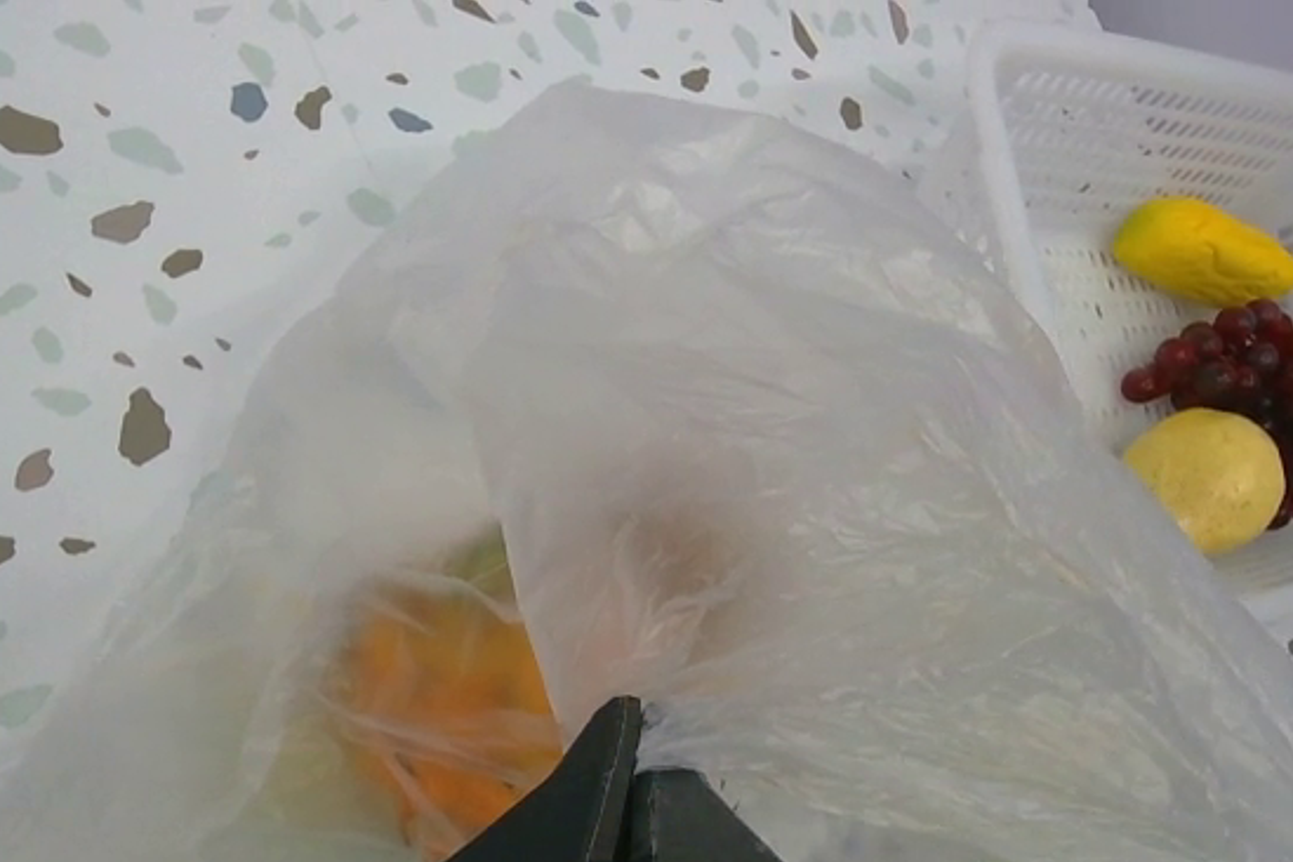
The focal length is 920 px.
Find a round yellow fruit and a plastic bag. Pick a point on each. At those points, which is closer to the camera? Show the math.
Round yellow fruit: at (1207, 476), depth ≈ 43.8 cm
Plastic bag: at (865, 472), depth ≈ 20.9 cm
Comparison: 20.9 < 43.8
Closer to the camera: plastic bag
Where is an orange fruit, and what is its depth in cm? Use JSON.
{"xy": [429, 705], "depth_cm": 27.0}
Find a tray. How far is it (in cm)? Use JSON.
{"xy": [1030, 140], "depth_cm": 43.8}
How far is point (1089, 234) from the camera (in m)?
0.533
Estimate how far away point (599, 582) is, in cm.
19.1
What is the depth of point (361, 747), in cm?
27.3
